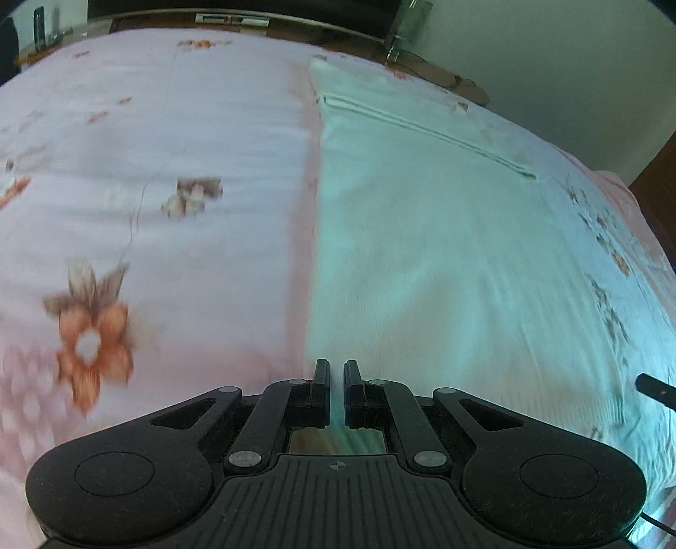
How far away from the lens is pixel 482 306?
0.23 m

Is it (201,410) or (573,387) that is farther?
(573,387)

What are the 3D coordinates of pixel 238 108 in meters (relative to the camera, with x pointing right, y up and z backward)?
(-0.109, 0.198, -0.285)

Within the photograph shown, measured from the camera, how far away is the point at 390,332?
19.2 cm

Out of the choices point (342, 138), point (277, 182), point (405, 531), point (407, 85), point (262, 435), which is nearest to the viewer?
point (405, 531)

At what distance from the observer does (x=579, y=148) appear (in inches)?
47.77

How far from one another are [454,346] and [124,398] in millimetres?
201

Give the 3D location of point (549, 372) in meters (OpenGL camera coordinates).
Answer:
(0.178, -0.067, -0.220)

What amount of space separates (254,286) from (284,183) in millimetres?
101

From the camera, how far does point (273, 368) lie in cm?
16.3

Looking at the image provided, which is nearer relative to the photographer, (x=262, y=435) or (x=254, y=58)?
(x=262, y=435)

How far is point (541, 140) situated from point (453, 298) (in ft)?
2.43

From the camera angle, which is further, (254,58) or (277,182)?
(254,58)

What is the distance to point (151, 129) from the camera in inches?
9.09

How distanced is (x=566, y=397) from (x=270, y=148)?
34.5cm

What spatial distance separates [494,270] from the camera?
0.26m

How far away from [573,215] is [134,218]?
62.6 centimetres

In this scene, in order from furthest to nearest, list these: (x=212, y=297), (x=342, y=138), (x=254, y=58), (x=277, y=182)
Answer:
1. (x=254, y=58)
2. (x=342, y=138)
3. (x=277, y=182)
4. (x=212, y=297)

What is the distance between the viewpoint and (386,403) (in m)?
0.09

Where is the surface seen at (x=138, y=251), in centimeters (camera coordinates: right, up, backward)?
(-12.8, 2.7, -17.0)

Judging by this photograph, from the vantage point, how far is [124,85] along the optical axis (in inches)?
10.29

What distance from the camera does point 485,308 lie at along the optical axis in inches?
9.14

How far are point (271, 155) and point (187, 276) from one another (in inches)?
5.57
